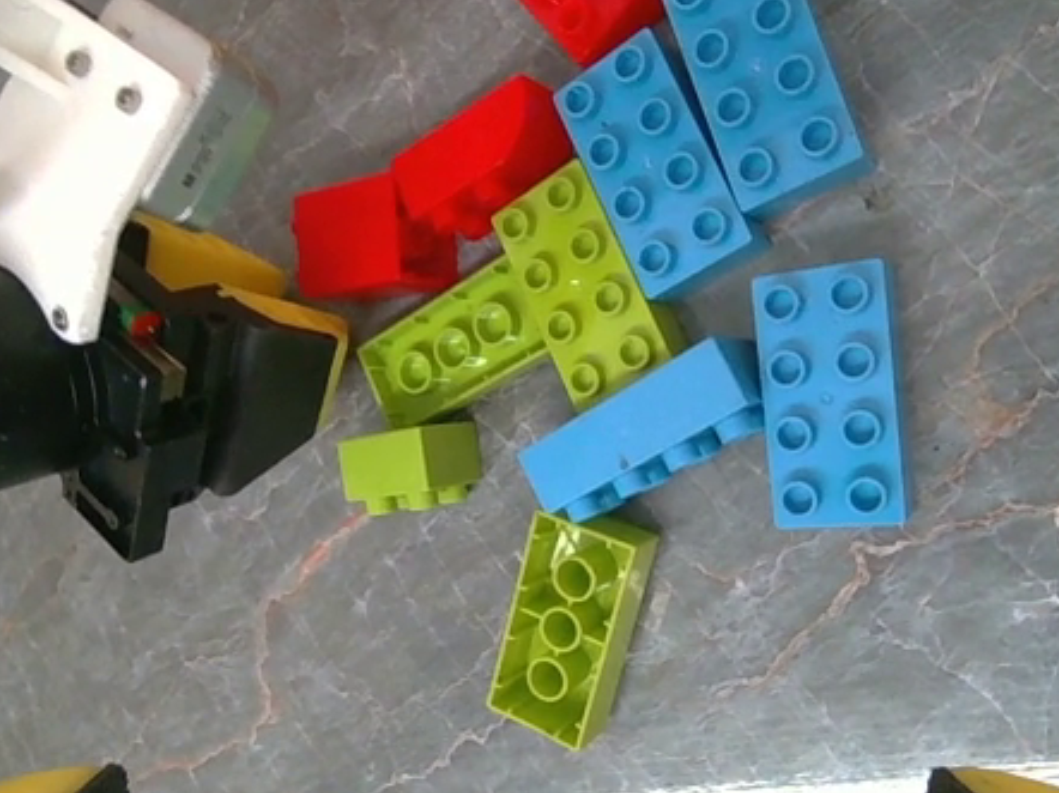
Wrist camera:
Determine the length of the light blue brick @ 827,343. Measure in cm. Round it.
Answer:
6
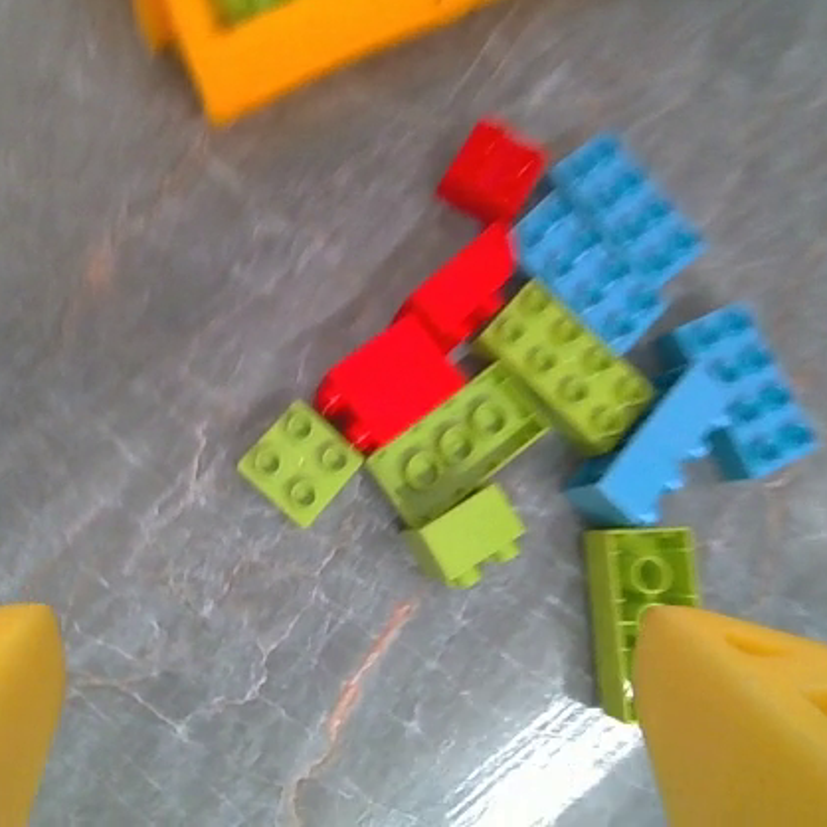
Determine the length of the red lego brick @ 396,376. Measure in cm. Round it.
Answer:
4
